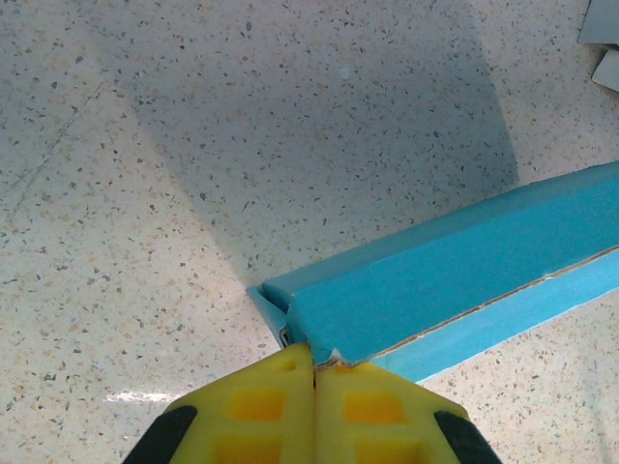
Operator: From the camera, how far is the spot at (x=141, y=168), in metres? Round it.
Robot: Around 0.21 metres.
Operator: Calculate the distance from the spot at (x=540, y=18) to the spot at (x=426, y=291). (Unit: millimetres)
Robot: approx 285 millimetres
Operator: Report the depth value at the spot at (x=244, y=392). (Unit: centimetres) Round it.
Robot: About 7 centimetres.
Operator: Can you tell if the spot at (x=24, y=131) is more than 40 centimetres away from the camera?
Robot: no
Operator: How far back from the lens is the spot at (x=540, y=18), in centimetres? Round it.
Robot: I'd estimate 27 centimetres.
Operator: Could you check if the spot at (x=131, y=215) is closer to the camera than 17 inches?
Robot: yes
